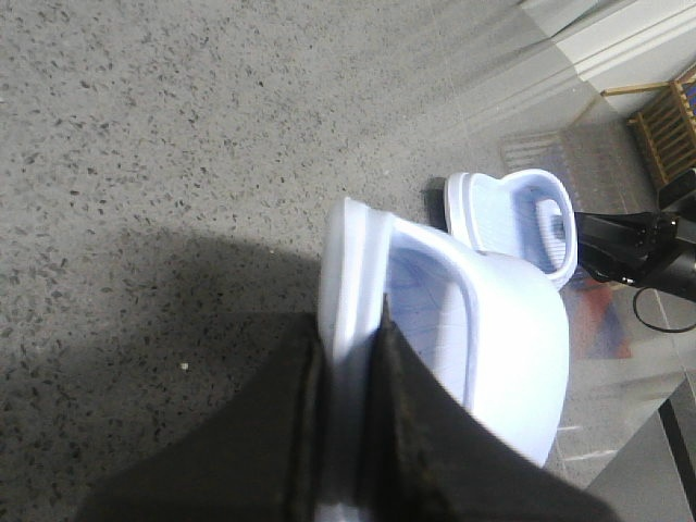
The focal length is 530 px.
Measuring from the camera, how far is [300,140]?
0.28m

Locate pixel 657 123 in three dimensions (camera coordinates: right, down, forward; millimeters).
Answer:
(746, -274, 1302)

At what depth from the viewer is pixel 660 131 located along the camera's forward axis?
1.29 meters

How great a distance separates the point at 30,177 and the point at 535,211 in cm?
39.5

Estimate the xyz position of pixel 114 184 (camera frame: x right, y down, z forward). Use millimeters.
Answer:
(-84, -19, 191)

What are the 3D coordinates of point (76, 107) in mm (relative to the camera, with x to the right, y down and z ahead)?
(-96, -46, 190)

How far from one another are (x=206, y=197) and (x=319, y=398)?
13.8 centimetres

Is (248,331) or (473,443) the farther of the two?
(248,331)

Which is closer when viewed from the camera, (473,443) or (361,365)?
(473,443)

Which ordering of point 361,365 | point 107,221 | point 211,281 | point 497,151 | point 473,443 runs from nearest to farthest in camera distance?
point 473,443
point 361,365
point 107,221
point 211,281
point 497,151

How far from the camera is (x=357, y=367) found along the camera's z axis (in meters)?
0.11

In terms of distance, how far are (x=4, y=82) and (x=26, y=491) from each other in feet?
0.41

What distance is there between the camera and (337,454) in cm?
11.3

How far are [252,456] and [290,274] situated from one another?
0.596 feet

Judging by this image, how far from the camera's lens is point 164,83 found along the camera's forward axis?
0.23 metres

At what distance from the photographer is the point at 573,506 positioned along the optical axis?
57 millimetres

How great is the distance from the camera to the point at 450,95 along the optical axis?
48.7cm

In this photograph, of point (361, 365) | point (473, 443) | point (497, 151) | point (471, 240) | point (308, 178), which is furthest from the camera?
point (497, 151)

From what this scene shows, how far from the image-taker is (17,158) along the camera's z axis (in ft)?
0.55

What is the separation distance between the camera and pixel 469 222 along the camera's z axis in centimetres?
36.0

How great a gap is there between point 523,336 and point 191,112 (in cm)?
16.2

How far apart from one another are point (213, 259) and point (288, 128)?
0.318ft
